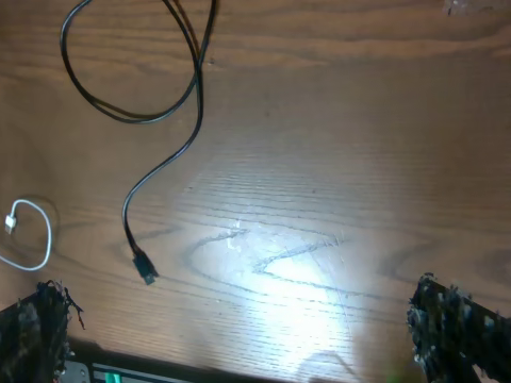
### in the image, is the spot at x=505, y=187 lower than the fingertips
no

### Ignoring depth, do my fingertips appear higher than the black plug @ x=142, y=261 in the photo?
no

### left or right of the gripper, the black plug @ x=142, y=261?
left

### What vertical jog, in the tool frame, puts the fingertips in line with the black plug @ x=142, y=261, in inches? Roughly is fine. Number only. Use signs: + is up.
-8

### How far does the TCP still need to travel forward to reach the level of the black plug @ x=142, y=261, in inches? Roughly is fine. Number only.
12

